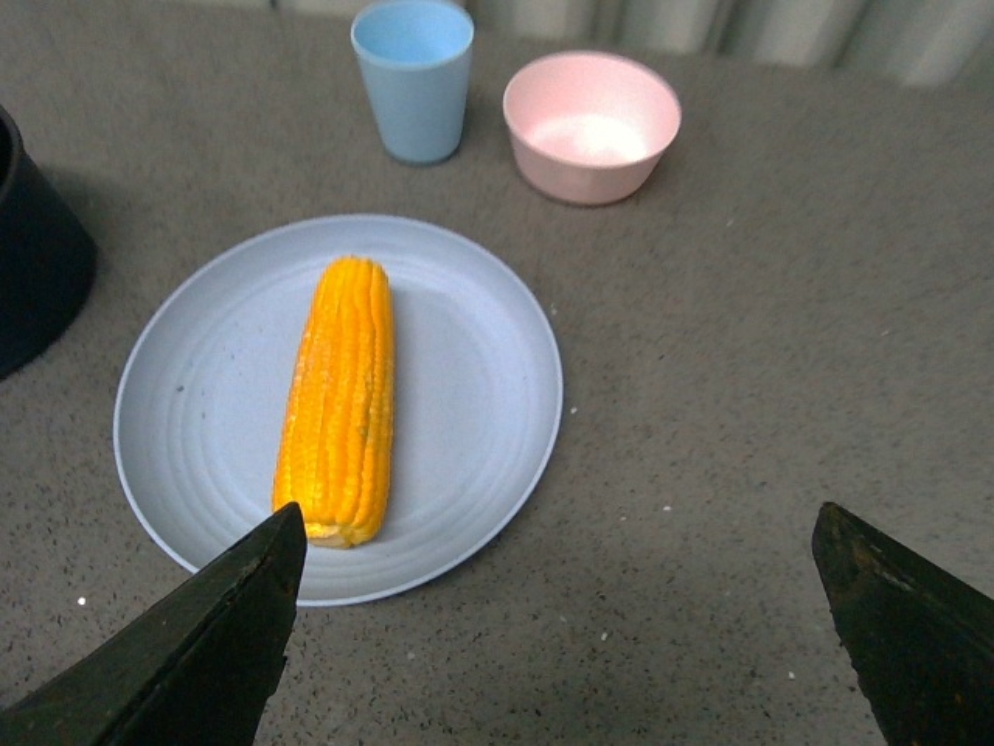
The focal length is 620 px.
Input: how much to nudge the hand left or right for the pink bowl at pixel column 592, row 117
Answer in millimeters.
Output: 62 millimeters to the right
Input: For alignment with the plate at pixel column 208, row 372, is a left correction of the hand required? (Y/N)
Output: Y
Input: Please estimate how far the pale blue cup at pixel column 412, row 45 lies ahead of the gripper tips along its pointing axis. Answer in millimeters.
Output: approximately 408 millimeters
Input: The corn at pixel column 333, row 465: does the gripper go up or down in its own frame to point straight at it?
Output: down
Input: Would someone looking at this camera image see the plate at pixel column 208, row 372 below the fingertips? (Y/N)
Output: N
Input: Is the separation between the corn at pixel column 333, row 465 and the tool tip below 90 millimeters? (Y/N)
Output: N
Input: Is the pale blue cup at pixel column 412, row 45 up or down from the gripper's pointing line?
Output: up
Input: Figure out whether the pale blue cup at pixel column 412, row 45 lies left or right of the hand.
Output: left
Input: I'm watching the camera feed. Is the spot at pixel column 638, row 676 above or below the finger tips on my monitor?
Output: below
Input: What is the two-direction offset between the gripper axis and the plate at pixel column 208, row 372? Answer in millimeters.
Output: 168 millimeters to the left and 96 millimeters down
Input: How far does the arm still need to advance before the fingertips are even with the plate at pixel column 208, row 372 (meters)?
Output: approximately 0.219 meters
